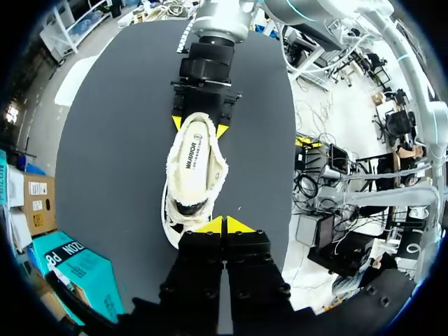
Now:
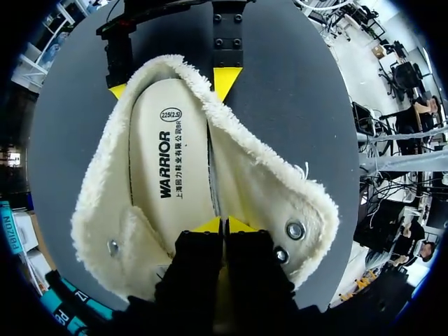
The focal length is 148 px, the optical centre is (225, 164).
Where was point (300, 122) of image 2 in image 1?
[253, 151]
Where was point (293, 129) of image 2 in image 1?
[248, 153]
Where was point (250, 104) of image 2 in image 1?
[230, 139]
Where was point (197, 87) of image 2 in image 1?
[211, 130]
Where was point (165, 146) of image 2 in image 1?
[193, 148]
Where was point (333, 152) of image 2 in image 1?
[270, 168]
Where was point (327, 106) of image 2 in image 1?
[273, 144]
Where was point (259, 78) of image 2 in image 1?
[238, 126]
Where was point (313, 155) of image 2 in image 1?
[257, 167]
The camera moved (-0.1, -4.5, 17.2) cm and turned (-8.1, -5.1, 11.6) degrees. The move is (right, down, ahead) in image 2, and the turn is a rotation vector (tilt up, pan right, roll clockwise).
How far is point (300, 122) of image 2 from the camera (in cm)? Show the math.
Same point in image 1: (253, 151)
Lens distortion: too large to triangulate
Depth ≈ 13.7 cm
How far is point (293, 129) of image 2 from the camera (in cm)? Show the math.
Same point in image 1: (248, 153)
Lens distortion: too large to triangulate
Depth ≈ 13.6 cm
